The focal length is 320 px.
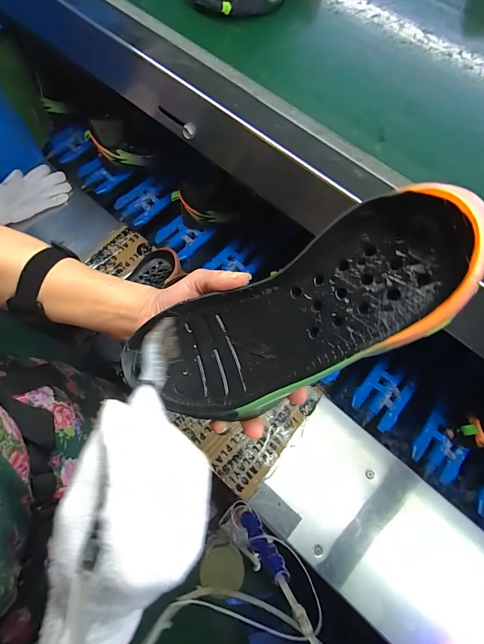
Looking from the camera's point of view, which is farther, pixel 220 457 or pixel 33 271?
pixel 220 457

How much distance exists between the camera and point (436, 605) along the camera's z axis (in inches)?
48.54

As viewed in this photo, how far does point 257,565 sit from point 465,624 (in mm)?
1154

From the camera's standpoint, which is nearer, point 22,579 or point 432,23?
point 22,579

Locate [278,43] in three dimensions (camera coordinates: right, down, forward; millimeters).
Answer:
(43, -326, 388)

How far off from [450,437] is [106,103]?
1.07m

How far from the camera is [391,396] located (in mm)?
661

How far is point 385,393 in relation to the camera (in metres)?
0.66

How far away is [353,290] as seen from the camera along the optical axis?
0.20 meters

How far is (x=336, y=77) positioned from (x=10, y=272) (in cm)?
39.7

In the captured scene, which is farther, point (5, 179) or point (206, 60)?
point (5, 179)

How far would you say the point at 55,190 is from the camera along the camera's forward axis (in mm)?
739

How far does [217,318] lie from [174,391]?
70 millimetres

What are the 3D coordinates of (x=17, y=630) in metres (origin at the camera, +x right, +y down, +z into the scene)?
(-0.207, 0.285, 0.288)

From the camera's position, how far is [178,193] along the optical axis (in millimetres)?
689

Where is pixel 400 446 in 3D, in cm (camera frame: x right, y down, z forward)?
(39.4, 30.9, 81.3)

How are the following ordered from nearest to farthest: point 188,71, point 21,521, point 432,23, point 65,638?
point 65,638 < point 21,521 < point 188,71 < point 432,23

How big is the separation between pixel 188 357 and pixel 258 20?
41.2 cm

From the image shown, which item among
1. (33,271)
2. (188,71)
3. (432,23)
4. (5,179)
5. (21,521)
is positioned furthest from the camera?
(5,179)

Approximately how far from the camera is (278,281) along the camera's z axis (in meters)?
0.22

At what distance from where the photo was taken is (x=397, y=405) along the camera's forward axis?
661mm

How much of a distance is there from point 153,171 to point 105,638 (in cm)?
83.2

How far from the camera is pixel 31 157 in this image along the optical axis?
747 millimetres
